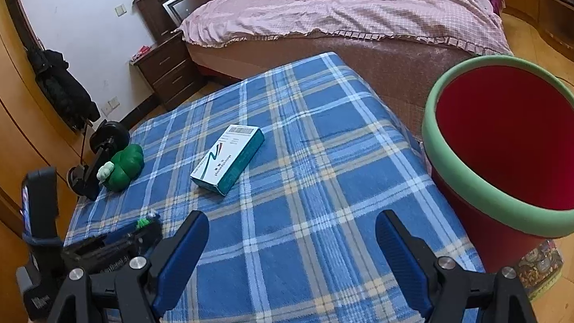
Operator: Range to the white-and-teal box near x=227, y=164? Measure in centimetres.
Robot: 25.8
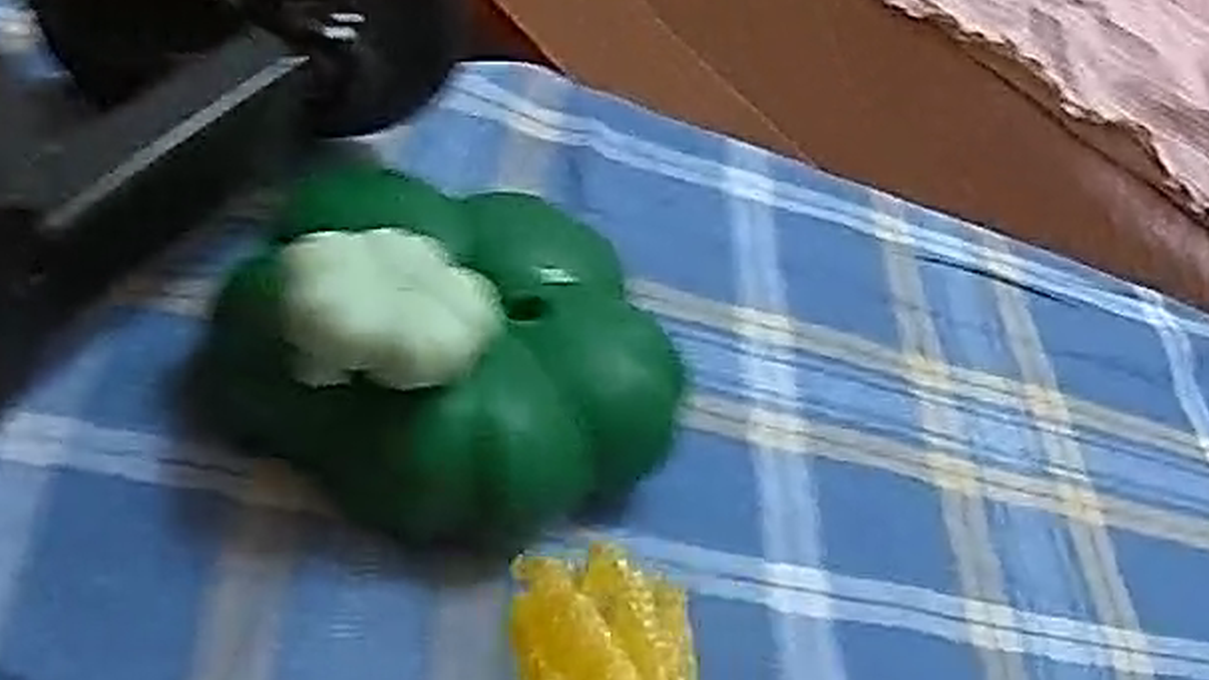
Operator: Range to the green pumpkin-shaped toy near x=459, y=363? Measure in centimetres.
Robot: 20.8
